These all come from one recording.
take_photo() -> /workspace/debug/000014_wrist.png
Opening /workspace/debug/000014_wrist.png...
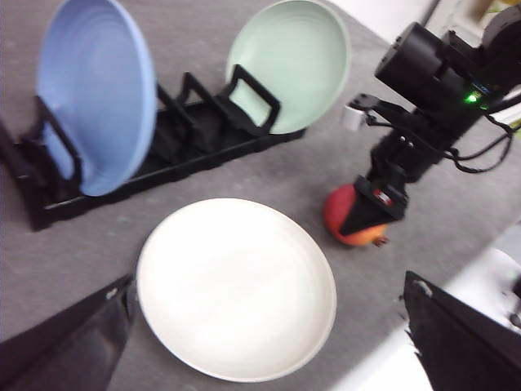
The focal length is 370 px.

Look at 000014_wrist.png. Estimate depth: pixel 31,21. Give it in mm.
Close to 620 millimeters.
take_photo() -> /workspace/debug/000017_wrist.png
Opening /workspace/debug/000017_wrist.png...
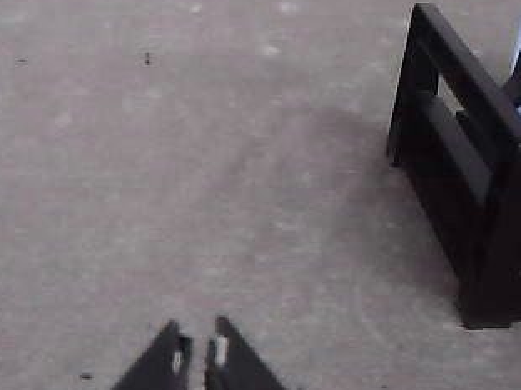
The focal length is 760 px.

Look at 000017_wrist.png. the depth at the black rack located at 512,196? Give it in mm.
The camera is 258 millimeters from the black rack located at 512,196.
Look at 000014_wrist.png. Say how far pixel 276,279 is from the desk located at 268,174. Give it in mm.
Roughly 169 millimeters.
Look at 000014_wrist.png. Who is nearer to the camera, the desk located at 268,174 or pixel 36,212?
Looks like pixel 36,212.
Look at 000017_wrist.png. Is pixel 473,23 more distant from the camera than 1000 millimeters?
no
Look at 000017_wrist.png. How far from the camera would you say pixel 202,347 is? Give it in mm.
112 millimeters, roughly.
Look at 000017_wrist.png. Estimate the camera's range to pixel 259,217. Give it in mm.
335 millimeters or so.
